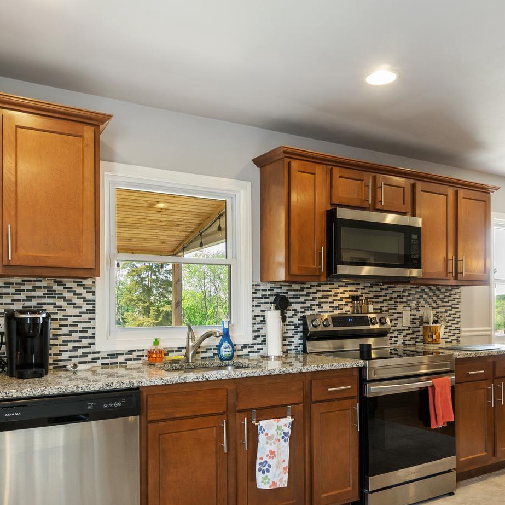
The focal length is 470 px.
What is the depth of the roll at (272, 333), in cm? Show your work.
Endpoints: (273, 309), (273, 357)
Real span ≈ 30.5 cm
Apparent span = 357 - 309 = 48 px
Distance from the camera = focal length * real span / apparent span = 470 * 30.5 / 48 = 298.6 cm
